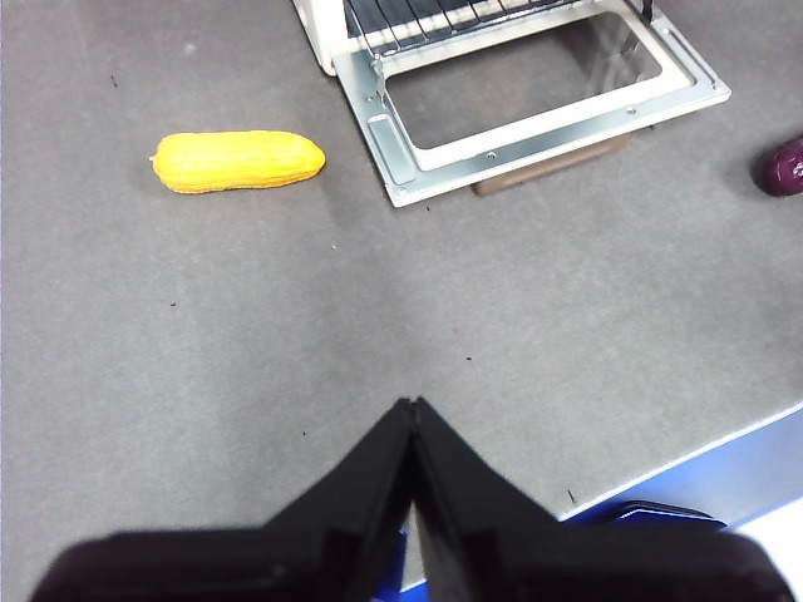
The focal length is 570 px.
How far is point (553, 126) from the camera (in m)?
0.450
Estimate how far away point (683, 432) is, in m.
0.405
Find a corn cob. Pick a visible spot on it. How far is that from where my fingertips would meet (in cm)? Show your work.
Where the fingertips would meet: pixel (415, 438), depth ≈ 12.3 cm
Corn cob: pixel (236, 161), depth ≈ 45.8 cm
Ahead = object depth − fingertip depth = 45.8 − 12.3 = 33.5 cm
Right of the fingertips ≈ -14.1 cm
Down from the fingertips ≈ -14.2 cm
Distance = √(ahead² + right² + down²) = √(33.5² + (-14.1)² + (-14.2)²) = 39.0 cm
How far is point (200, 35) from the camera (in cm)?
55.8
